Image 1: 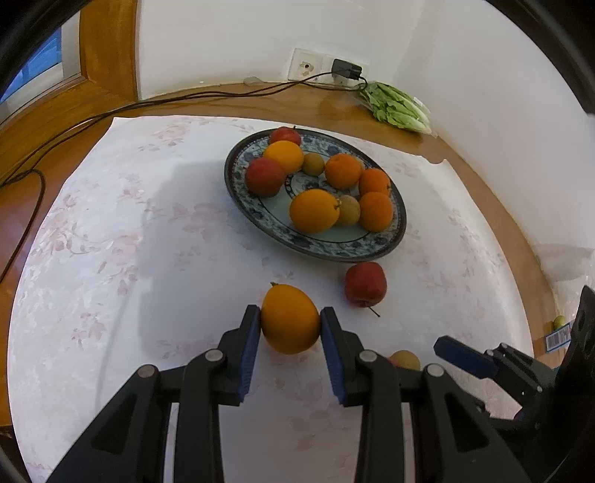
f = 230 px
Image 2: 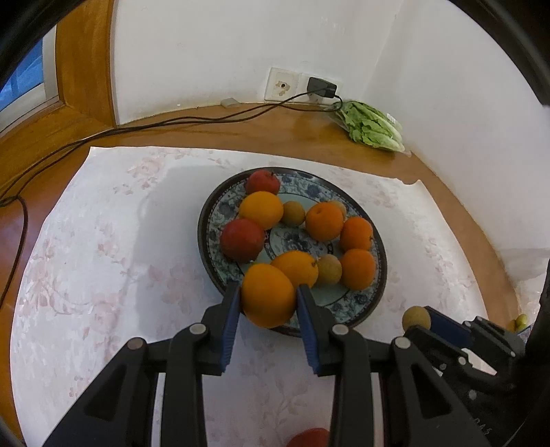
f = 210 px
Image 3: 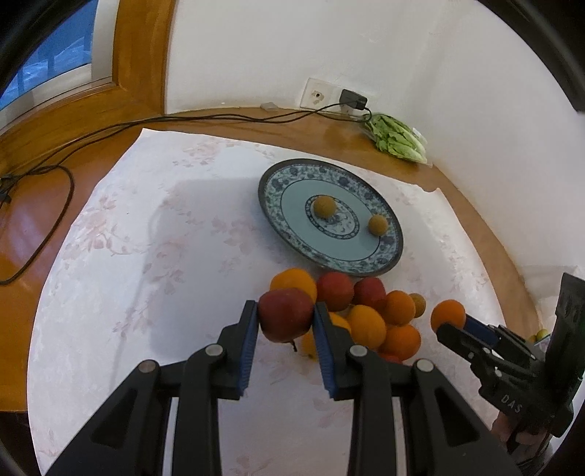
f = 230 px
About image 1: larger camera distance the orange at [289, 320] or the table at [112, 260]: The table
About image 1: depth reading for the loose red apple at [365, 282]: 6 inches
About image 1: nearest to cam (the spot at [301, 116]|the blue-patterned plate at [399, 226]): The blue-patterned plate at [399, 226]
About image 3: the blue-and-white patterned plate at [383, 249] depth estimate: 9 inches
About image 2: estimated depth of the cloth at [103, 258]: 5 inches
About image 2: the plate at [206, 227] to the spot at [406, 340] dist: 6 inches
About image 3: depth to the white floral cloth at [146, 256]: 6 inches
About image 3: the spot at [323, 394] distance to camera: 5 inches
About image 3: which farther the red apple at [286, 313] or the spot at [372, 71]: The spot at [372, 71]
